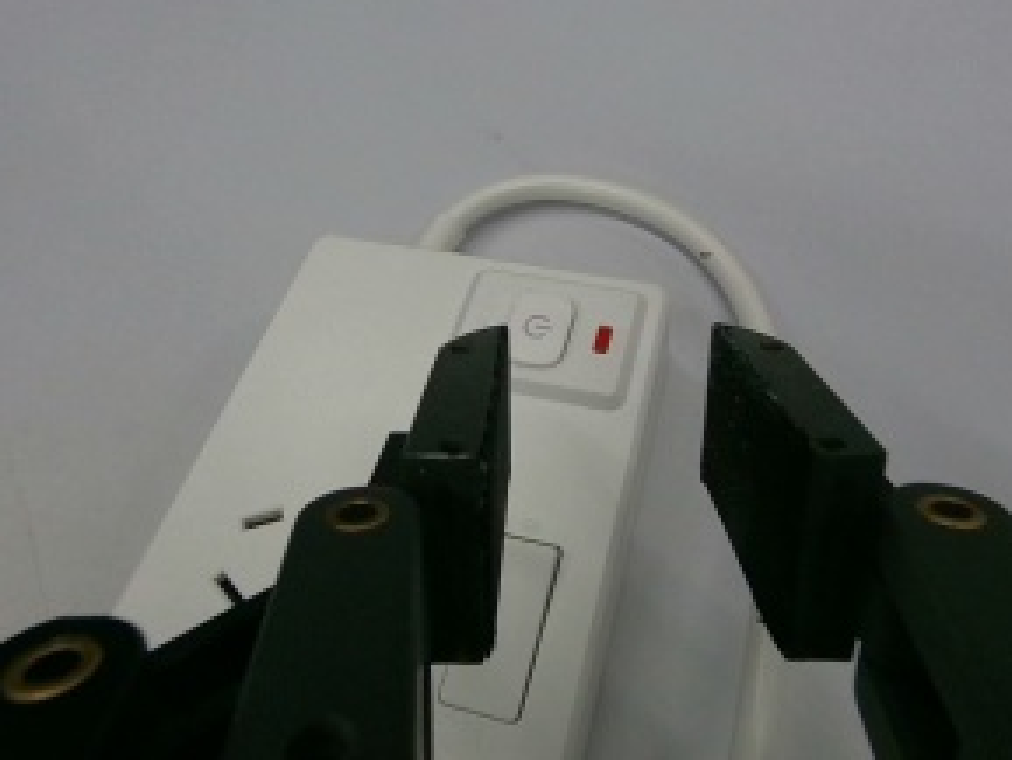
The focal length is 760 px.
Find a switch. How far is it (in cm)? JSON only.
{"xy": [481, 688], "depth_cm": 12.2}
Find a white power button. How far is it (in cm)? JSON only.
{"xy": [544, 313], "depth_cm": 16.0}
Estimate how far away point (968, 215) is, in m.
0.199
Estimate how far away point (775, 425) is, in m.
0.081
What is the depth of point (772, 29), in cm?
25.0
